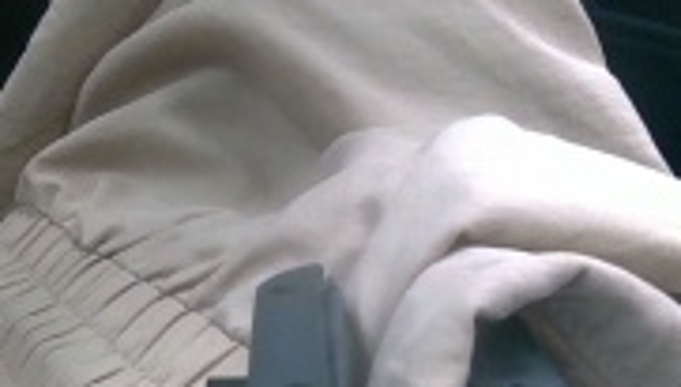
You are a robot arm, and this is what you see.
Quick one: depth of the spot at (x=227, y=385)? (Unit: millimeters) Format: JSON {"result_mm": 93}
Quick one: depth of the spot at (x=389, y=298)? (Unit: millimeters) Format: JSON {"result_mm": 100}
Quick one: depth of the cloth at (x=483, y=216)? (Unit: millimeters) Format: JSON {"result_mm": 99}
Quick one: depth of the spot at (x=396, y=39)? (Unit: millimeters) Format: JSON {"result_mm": 202}
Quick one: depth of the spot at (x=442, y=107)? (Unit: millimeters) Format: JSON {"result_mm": 193}
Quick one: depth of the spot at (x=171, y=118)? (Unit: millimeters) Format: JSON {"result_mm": 204}
